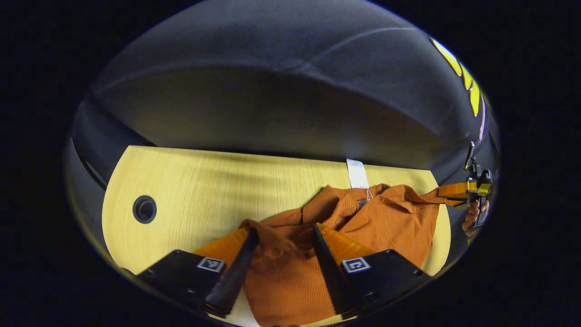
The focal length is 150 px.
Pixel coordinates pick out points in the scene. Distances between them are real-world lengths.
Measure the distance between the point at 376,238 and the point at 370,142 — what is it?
0.189 meters

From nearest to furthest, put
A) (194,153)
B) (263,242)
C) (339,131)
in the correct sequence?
(263,242) → (339,131) → (194,153)

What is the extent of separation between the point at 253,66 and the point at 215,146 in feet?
0.565

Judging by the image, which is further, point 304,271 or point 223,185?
point 223,185

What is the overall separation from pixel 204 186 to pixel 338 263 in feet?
0.684

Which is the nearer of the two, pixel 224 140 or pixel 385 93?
pixel 385 93

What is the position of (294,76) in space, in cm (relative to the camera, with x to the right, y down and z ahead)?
(0.4, -8.6, 9.9)

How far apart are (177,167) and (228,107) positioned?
162mm

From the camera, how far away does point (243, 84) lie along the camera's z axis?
104 millimetres

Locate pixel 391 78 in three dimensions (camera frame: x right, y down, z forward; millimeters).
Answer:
(100, -100, 88)

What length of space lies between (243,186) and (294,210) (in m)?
0.088

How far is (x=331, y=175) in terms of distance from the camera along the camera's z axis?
0.884 feet

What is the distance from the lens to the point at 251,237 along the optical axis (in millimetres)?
111

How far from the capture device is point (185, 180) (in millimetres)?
191

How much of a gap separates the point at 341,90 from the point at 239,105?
0.333ft

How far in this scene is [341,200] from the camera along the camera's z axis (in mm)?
210

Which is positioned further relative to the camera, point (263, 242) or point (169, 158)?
point (169, 158)

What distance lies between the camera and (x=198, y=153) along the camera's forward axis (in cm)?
22.6

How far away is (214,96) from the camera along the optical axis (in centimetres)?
11.3

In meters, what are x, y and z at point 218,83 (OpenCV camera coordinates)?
(-0.064, -0.085, 0.097)

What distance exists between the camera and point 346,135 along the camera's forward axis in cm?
19.2

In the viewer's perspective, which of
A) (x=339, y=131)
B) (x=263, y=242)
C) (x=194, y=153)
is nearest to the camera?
(x=263, y=242)

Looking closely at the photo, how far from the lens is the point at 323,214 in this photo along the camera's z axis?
0.205 m
